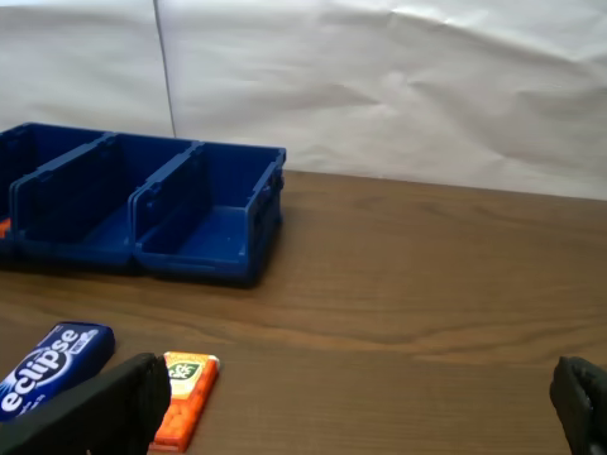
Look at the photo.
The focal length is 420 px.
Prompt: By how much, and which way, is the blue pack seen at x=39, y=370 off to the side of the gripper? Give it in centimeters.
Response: 19.9 to the left

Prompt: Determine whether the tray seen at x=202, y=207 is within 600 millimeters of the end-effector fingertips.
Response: yes

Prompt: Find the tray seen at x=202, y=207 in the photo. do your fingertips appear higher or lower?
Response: lower

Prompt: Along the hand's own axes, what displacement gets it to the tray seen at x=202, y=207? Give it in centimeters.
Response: 18.8 to the left, 12.3 down and 34.4 forward

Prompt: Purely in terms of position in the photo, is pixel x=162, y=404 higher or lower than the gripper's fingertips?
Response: lower

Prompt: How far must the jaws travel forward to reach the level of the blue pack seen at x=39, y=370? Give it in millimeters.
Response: 102

